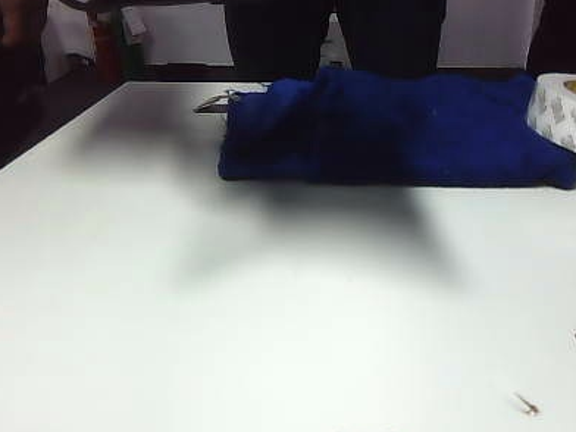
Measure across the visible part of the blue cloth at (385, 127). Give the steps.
True size ≈ 19.3 cm
Endpoints: (228, 123), (532, 131)
Apparent size = √((532 − 228)² + (131 − 123)²) = 304 px
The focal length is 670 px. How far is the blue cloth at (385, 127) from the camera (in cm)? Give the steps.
Distance from the camera = focal length × true size / apparent size = 670 × 19.3 / 304 = 42.5 cm
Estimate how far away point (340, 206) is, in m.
0.350
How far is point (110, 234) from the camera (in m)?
0.323
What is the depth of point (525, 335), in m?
0.255
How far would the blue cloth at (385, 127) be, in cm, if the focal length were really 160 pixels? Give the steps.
Distance from the camera = focal length × true size / apparent size = 160 × 19.3 / 304 = 10.2 cm
